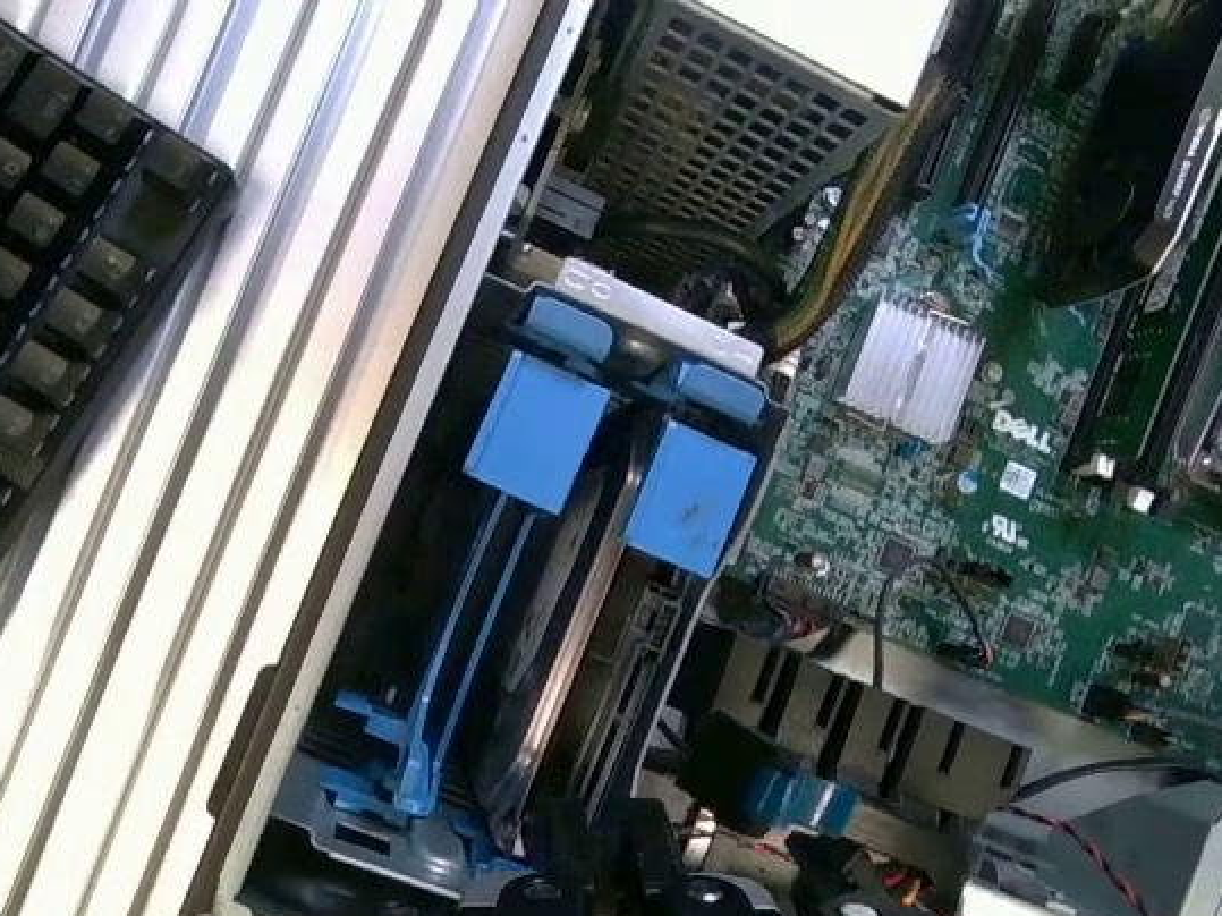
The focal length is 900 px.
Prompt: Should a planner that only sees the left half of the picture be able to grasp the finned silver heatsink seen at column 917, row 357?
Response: no

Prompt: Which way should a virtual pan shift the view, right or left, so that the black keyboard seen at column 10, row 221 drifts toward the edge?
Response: right

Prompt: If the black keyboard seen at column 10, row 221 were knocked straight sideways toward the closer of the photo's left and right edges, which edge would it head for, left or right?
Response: left

